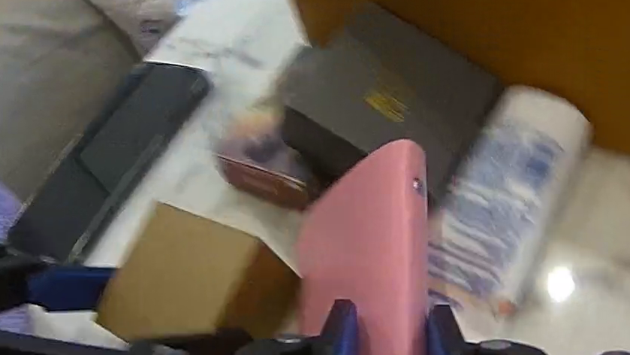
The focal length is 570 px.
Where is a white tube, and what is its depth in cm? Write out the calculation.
Pixel: (510, 189)
Edge pixels: (453, 176), (551, 219)
Apparent size = √((551 − 453)² + (219 − 176)²) = 107 px
Physical size ≈ 4.5 cm
Distance from the camera = focal length × physical size / apparent size = 570 × 4.5 / 107 = 24.0 cm
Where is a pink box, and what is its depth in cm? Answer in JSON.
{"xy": [367, 264], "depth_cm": 15.4}
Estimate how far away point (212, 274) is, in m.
0.193
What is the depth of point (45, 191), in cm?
30.7
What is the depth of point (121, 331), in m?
0.185
